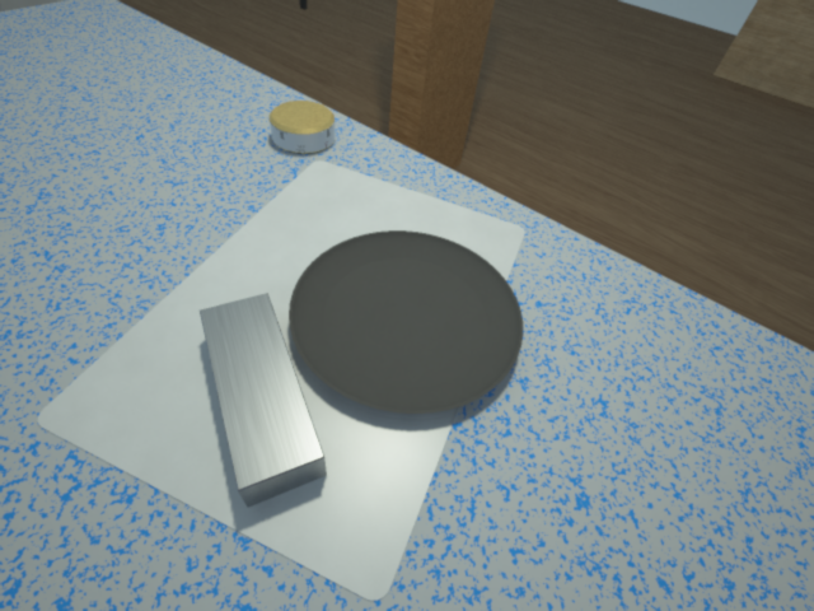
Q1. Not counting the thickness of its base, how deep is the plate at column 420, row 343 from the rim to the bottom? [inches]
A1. 0.5

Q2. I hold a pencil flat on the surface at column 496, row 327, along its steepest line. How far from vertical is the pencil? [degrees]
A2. 70

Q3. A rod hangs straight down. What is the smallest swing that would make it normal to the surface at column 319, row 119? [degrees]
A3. 1

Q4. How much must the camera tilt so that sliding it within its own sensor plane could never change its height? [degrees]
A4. 41

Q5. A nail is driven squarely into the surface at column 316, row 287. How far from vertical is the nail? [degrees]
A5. 23

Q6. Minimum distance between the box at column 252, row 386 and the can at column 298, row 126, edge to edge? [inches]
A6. 10.7

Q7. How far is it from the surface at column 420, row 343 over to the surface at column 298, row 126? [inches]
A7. 13.4

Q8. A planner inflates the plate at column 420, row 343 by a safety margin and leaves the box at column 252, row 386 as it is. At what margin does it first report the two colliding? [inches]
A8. 0.3

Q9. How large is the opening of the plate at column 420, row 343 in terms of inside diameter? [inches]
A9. 8.2

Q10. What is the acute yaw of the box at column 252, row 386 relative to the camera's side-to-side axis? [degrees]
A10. 65

